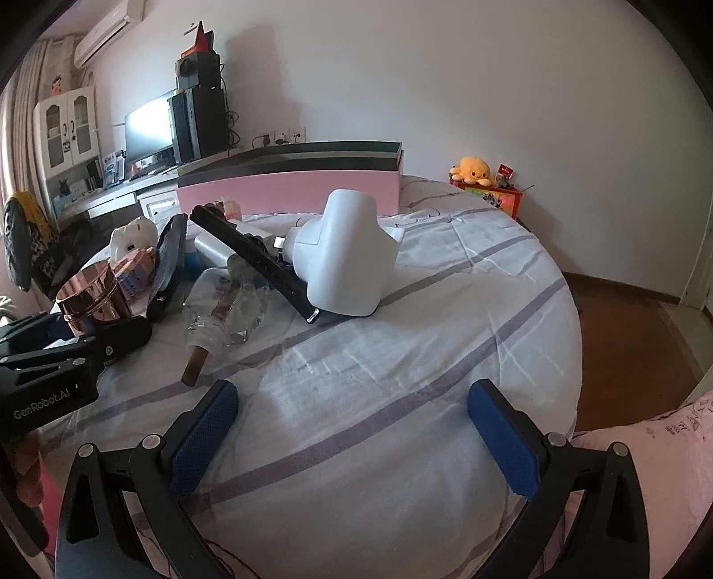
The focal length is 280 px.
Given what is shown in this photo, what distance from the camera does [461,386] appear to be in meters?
0.10

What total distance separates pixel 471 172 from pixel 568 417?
1184mm

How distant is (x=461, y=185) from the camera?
1.03 m

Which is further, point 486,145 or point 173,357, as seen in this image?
point 486,145

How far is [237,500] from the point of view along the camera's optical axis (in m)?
0.07

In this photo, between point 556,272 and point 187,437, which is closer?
point 187,437

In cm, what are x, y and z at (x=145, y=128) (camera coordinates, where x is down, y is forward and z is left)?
(-104.2, 101.9, 120.6)

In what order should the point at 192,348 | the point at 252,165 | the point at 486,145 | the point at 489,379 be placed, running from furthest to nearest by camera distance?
the point at 486,145
the point at 252,165
the point at 192,348
the point at 489,379

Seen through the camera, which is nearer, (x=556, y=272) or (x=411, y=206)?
(x=556, y=272)

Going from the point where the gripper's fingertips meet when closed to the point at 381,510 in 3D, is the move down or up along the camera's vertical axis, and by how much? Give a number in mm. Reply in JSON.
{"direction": "down", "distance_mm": 27}

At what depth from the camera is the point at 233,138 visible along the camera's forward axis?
1201 millimetres

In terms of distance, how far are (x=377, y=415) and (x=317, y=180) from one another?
23.3 cm

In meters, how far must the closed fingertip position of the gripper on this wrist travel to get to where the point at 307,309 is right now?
0.04

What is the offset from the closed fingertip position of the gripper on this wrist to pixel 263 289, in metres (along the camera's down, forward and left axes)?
(-0.046, 0.035, 0.055)

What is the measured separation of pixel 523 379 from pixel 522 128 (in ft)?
4.82

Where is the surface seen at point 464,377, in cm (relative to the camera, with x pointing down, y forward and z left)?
(3.1, 10.7, -4.8)

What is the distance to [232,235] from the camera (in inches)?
5.43

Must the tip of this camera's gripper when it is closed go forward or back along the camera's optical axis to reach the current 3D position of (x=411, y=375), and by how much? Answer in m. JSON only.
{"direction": "back", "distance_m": 0.019}

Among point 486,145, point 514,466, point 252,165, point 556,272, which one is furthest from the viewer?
point 486,145

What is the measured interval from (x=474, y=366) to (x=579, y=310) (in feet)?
5.39

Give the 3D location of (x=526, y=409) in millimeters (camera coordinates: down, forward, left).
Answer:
(43, 91, -73)

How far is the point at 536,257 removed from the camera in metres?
0.19

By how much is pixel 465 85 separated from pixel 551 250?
1059mm

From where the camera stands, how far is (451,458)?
8.0cm

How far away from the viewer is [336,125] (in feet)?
3.71

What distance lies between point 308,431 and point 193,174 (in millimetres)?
327

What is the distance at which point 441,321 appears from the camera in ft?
0.45
